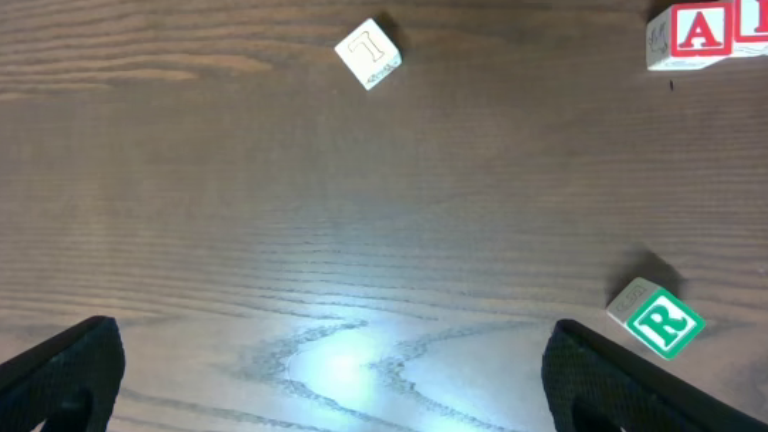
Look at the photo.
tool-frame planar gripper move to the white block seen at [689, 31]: Right by 196 mm, then up by 35 mm
